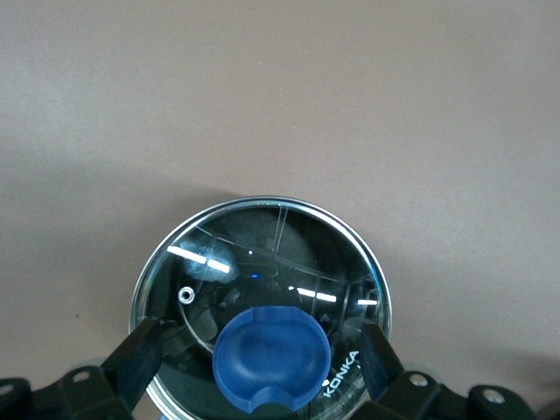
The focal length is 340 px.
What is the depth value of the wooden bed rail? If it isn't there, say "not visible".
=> not visible
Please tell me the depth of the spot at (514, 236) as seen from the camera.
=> 33.5 centimeters or so.
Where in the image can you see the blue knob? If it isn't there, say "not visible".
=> (271, 355)
